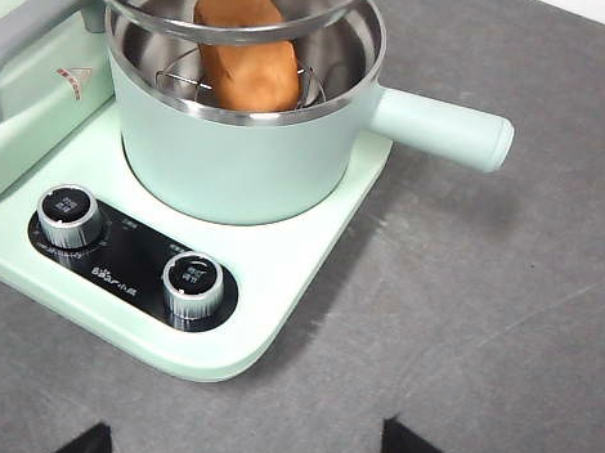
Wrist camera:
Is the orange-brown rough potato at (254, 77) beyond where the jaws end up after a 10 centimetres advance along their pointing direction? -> Yes
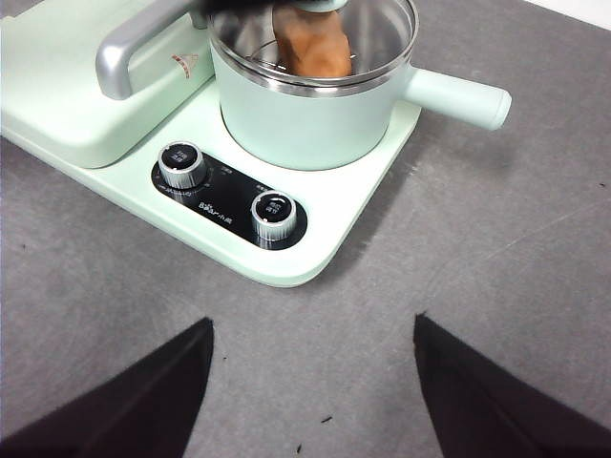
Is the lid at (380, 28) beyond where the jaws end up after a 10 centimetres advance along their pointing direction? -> Yes
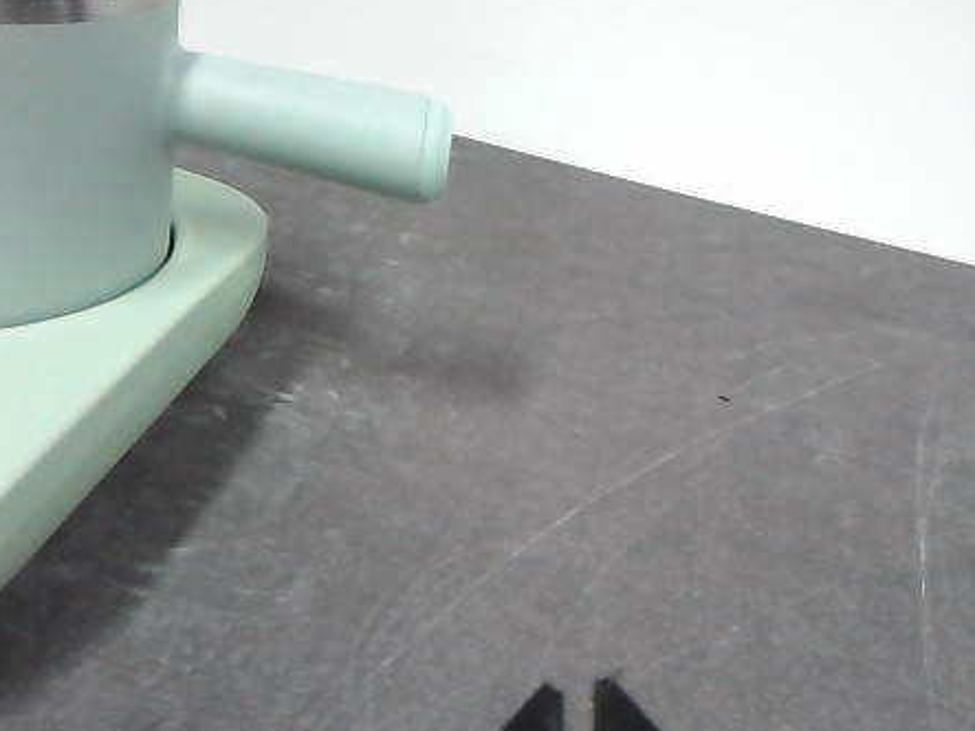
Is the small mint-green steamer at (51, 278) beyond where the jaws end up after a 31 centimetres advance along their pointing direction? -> No
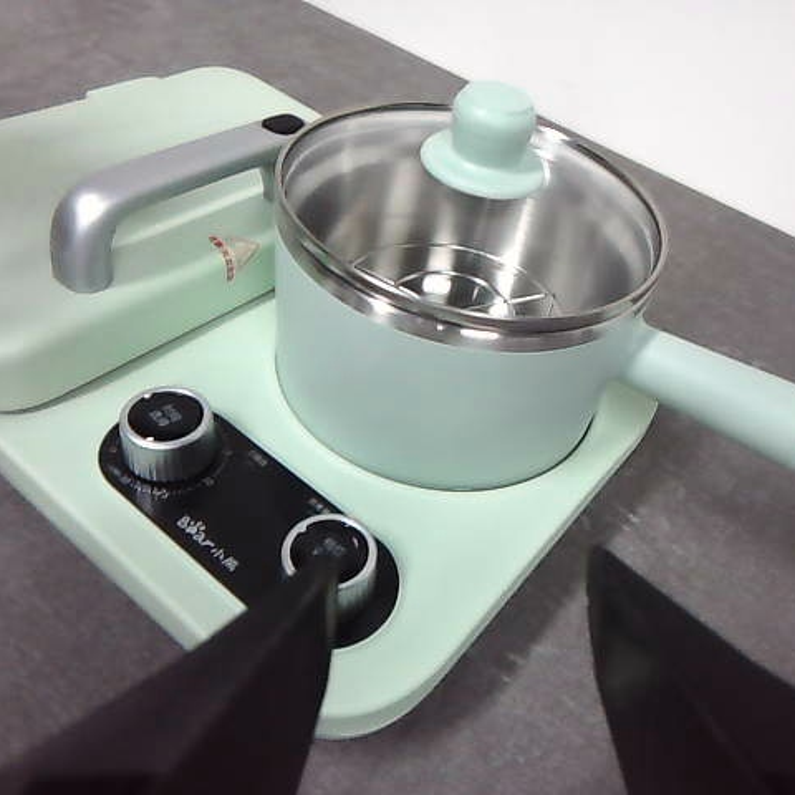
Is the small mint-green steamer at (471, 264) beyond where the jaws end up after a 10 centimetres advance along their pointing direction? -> Yes
